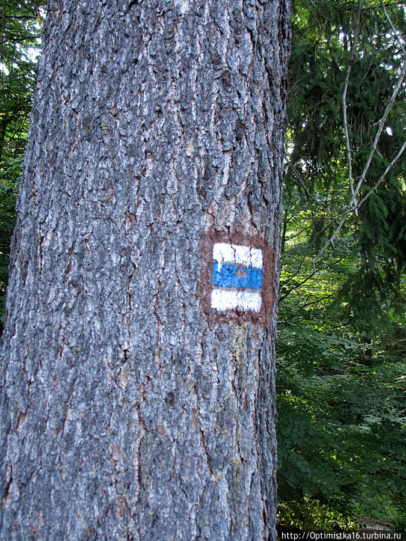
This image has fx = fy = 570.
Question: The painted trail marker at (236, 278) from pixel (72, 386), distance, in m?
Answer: It's about 0.293 metres.

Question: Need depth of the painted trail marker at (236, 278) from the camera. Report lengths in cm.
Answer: Its depth is about 88.0 centimetres.

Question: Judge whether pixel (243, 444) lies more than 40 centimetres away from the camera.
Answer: Yes

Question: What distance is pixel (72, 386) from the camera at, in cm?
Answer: The depth is 81.7 centimetres.

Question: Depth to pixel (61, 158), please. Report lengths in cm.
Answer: It's 87.9 centimetres away.

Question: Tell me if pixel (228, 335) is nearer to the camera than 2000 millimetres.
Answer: Yes

